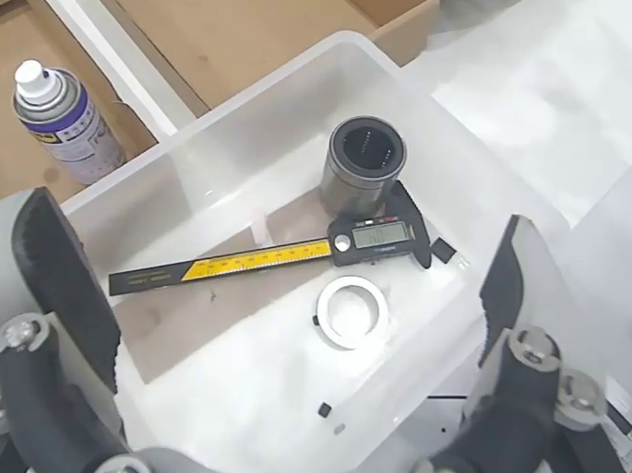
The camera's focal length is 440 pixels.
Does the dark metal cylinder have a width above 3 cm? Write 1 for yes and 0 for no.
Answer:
1
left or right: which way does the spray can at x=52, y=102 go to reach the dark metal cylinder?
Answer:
right
